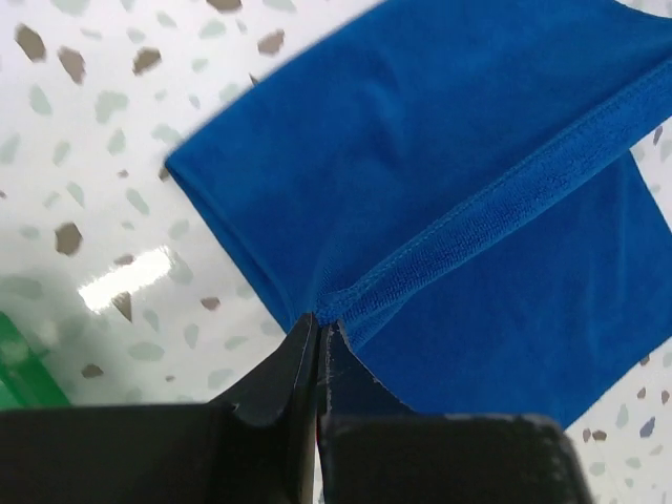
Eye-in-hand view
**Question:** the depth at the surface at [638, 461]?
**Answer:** 33.3 centimeters

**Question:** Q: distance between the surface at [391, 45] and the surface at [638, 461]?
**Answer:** 37.9 centimeters

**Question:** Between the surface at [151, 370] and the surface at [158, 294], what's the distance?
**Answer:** 4.6 centimeters

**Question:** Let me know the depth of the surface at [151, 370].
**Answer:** 24.8 centimeters

